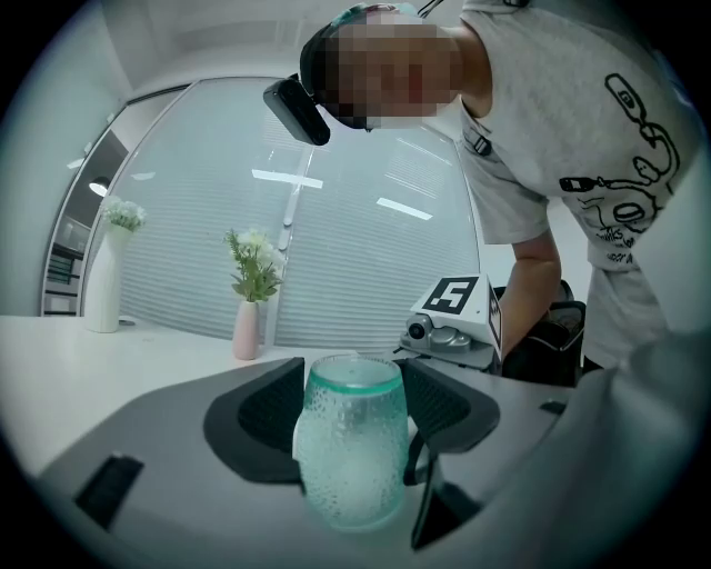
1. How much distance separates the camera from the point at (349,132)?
0.747 m.
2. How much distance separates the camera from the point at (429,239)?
0.811 m.
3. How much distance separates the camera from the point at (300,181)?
0.625 m.
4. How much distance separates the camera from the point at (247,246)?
0.359 m.
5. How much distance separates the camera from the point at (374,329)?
0.650 m.
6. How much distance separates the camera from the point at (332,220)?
0.653 m.
